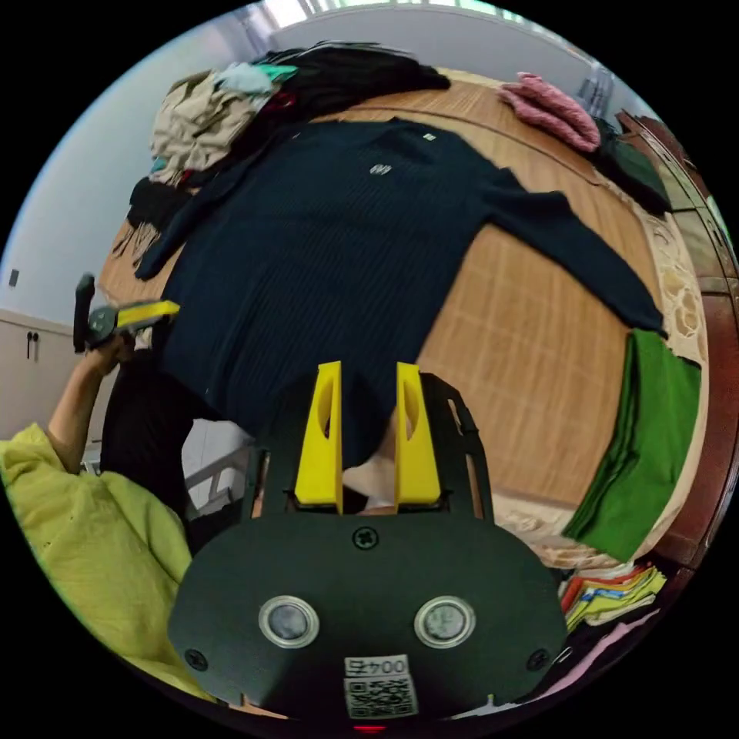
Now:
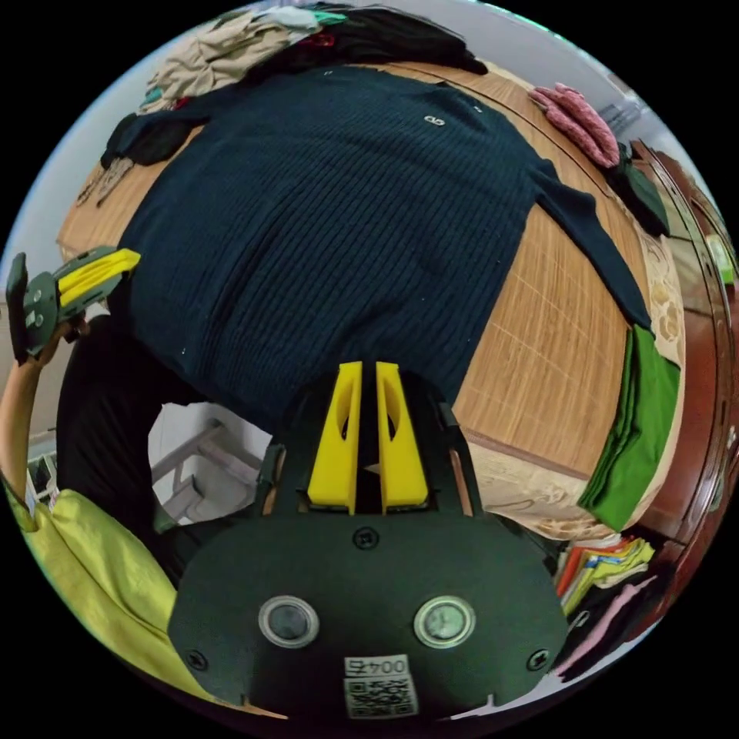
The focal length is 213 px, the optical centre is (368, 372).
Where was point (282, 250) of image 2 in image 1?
[263, 322]
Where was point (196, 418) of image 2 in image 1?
[231, 437]
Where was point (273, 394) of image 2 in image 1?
[261, 420]
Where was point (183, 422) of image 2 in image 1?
[220, 439]
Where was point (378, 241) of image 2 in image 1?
[325, 307]
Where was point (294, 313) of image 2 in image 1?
[272, 366]
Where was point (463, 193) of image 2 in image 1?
[401, 243]
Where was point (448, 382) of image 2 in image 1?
[377, 414]
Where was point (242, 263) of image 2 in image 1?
[240, 332]
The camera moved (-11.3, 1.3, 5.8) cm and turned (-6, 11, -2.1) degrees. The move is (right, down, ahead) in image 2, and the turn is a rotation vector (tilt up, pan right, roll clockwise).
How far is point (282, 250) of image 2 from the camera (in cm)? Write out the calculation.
In image 1: (263, 322)
Lens distortion: too large to triangulate
Depth by eye ≈ 17.9 cm
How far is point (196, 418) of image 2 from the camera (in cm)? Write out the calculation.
In image 1: (231, 437)
Lens distortion: too large to triangulate
Depth by eye ≈ 84.1 cm
